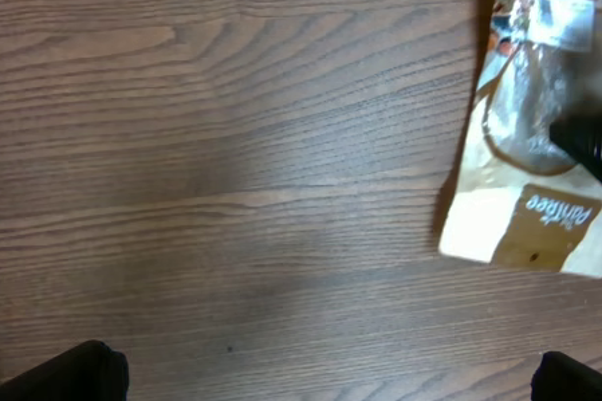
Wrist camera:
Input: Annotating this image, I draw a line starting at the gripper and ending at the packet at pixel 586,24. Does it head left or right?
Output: right
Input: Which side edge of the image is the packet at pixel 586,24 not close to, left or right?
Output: left
